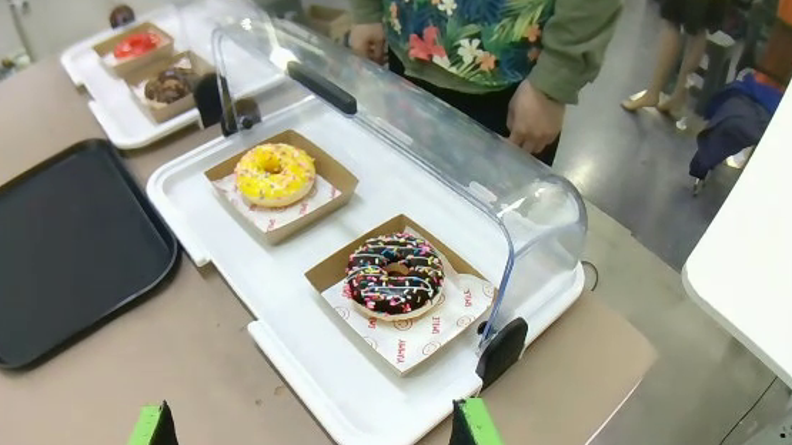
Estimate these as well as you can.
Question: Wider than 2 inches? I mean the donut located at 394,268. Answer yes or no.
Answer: Yes.

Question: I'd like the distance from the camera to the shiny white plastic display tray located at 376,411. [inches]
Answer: 16.6

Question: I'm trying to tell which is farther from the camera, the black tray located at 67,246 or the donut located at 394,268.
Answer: black tray

